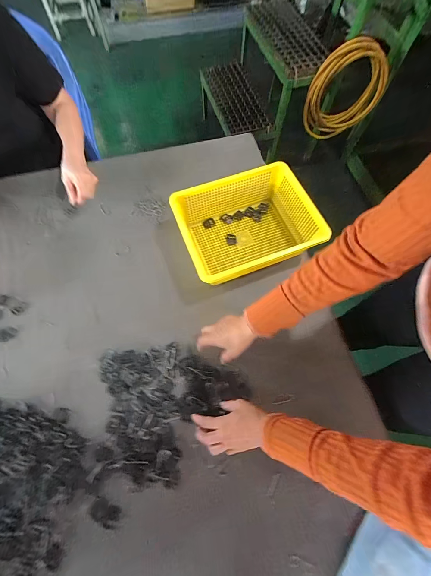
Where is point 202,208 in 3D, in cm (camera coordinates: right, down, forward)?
(-3.3, -20.5, 63.7)

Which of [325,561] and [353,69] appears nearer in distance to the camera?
[325,561]

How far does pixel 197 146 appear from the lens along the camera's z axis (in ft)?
2.565

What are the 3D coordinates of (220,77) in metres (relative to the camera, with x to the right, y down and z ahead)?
(0.027, -1.233, 1.451)

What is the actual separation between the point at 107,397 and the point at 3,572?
0.289m

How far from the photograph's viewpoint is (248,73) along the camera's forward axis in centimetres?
152.2

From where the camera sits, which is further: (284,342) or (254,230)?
(254,230)

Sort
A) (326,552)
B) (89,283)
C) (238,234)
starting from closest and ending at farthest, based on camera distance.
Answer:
(326,552)
(89,283)
(238,234)

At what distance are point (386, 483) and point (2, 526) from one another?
1.973 ft

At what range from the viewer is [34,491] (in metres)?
0.446

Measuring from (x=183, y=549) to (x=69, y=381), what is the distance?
36.8 centimetres

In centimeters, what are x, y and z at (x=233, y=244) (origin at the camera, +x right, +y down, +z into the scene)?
(4.6, -11.3, 64.0)

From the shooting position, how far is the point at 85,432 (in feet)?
1.591

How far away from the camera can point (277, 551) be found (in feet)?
1.375

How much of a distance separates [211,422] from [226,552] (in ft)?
0.689

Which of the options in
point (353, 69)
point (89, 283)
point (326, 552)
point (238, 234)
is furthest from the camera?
point (353, 69)

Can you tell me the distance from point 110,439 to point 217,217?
22.06 inches

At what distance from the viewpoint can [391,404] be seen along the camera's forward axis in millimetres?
563

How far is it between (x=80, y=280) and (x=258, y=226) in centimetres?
46.9

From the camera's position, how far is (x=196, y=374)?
517 millimetres

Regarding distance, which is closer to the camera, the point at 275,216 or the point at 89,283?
the point at 89,283

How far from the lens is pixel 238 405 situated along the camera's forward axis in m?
0.438

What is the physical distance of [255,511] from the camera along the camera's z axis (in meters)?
0.438
